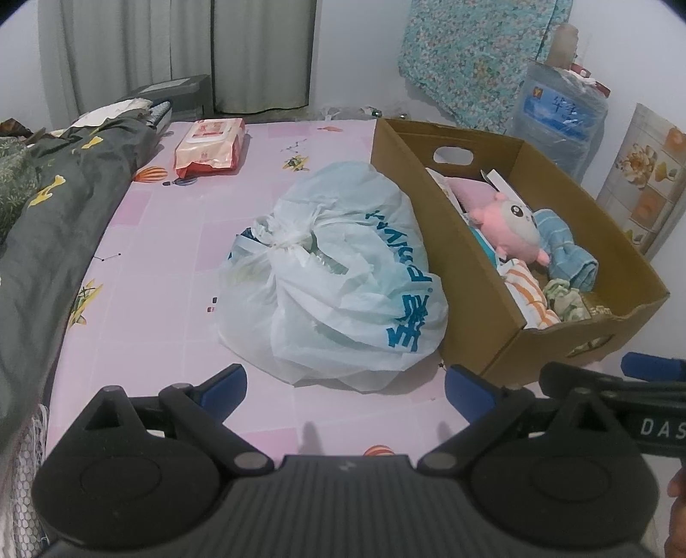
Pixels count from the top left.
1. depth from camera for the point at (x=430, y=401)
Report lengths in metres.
0.273 m
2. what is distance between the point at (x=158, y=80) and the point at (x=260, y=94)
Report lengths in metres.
0.847 m
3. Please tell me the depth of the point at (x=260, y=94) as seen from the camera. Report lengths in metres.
2.064 m
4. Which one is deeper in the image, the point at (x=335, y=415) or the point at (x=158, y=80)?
The point at (x=158, y=80)
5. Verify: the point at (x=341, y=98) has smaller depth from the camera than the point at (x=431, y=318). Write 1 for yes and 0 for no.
0
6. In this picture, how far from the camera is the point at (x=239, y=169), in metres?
0.515 m
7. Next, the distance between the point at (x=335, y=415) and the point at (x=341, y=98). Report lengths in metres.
2.312 m
